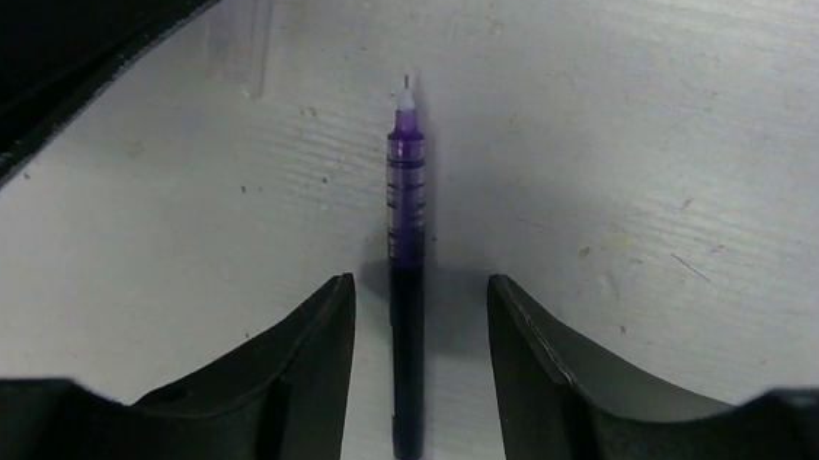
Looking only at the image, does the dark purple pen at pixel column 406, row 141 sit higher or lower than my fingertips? Higher.
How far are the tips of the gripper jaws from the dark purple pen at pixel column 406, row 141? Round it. Roughly 0.03 meters.
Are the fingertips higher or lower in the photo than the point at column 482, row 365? Higher.
